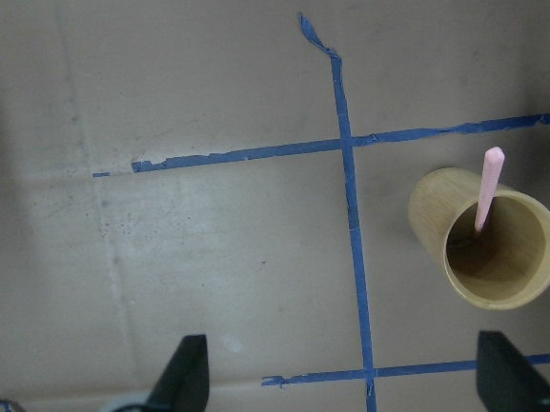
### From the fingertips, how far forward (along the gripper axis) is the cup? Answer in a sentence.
Counting only the direction the gripper points, the cup is ahead of the jaw tips by 18.3 cm.

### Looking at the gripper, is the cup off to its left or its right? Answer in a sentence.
From the hand's current position, the cup is to the right.

